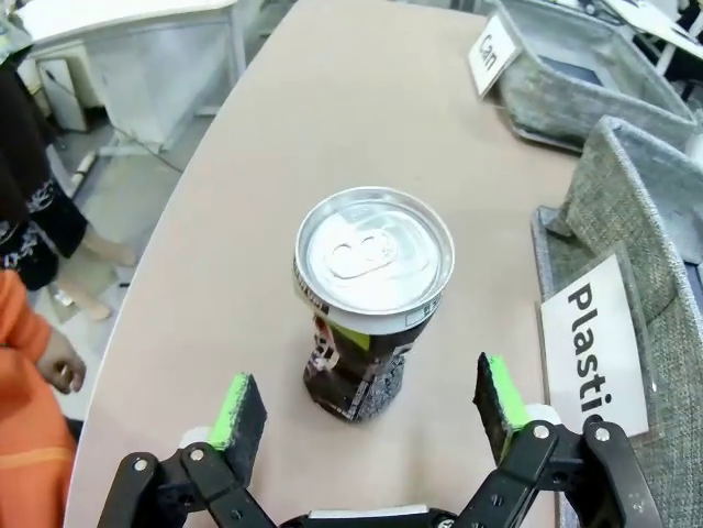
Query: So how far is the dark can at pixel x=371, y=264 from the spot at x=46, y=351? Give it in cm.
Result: 46.0
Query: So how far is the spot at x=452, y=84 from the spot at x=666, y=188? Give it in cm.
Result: 27.0
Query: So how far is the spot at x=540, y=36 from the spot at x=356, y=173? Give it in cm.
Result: 42.7
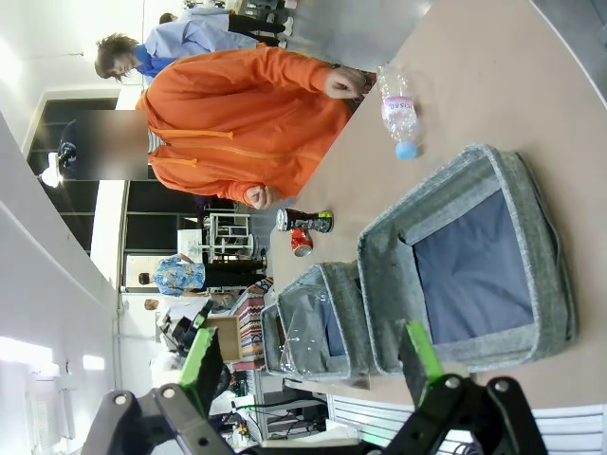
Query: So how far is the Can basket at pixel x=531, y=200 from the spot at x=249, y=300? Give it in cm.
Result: 216.9
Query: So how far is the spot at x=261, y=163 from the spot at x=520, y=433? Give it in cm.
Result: 104.4
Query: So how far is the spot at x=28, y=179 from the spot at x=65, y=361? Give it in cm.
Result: 186.3
